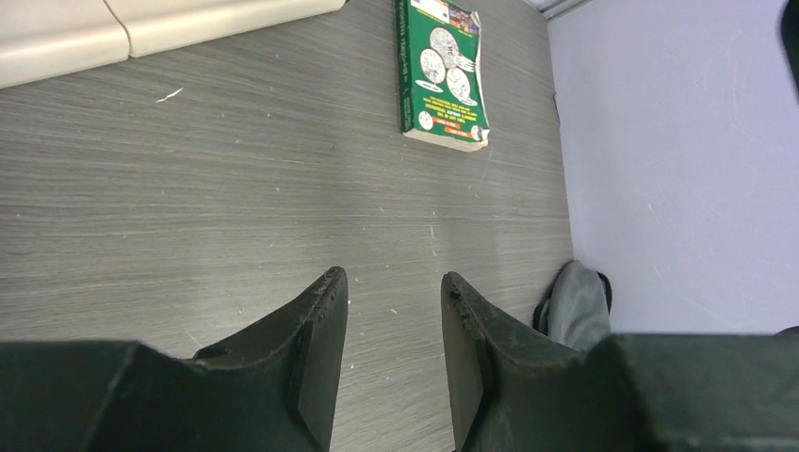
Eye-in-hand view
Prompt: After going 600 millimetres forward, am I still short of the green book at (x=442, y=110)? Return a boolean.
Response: False

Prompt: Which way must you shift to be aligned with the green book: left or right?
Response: Right

